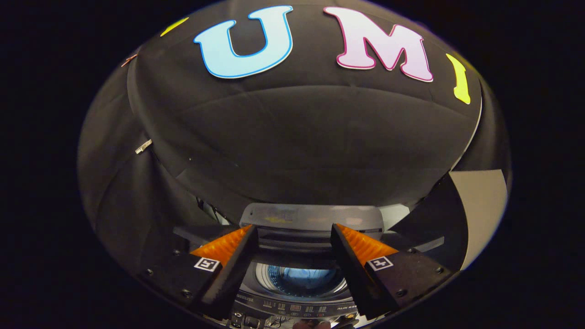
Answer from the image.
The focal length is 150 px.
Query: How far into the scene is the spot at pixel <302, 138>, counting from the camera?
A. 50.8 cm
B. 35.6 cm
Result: A
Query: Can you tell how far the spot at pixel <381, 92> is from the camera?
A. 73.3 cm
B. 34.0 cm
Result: B
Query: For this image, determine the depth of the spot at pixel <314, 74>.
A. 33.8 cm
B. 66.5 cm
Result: A
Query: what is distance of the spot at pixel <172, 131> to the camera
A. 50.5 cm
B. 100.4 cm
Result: A
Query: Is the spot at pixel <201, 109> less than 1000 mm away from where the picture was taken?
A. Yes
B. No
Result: A
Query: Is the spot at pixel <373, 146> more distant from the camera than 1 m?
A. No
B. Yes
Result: A
